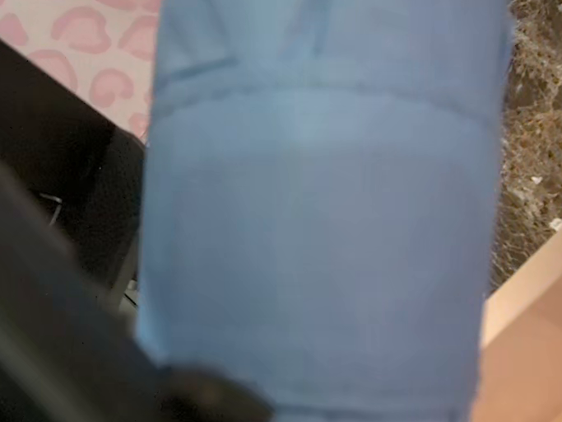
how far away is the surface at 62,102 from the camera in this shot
The camera is 111 millimetres from the surface at 62,102.

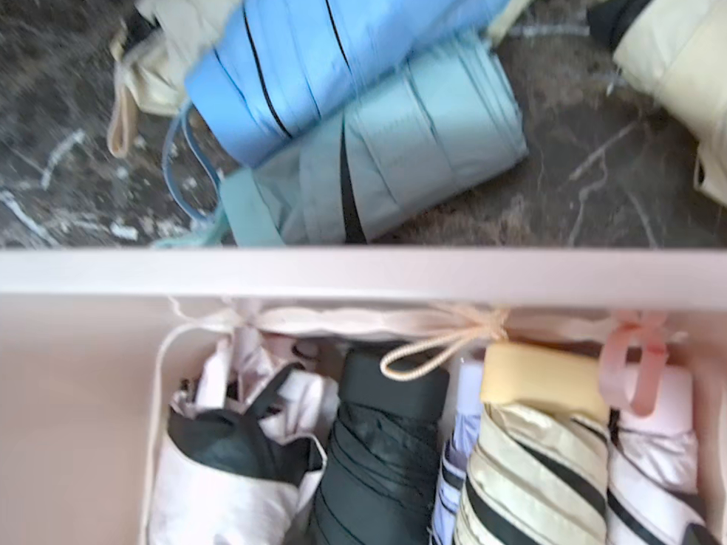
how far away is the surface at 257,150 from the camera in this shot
The camera is 265 millimetres from the surface at 257,150.

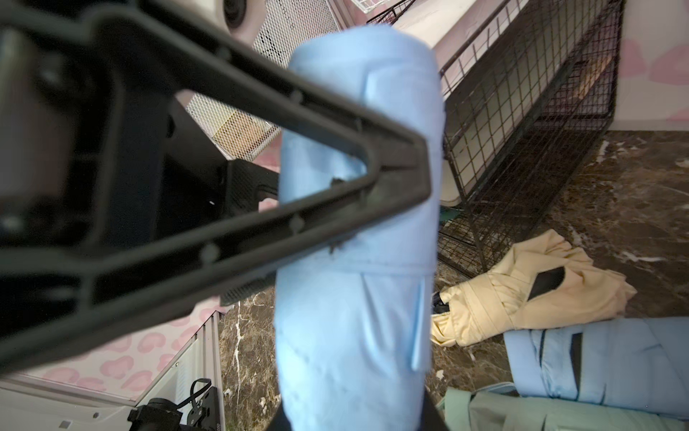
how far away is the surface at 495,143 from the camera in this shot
The camera is 228 millimetres from the surface at 495,143.

